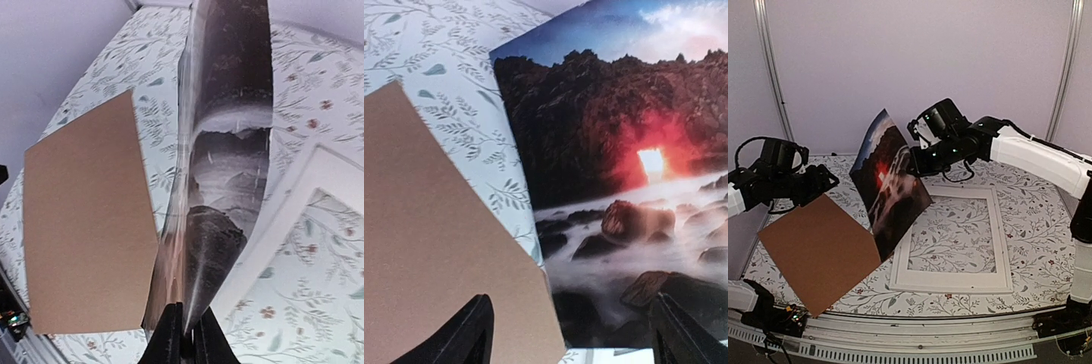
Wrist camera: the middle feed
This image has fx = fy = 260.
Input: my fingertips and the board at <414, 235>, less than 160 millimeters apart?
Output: nope
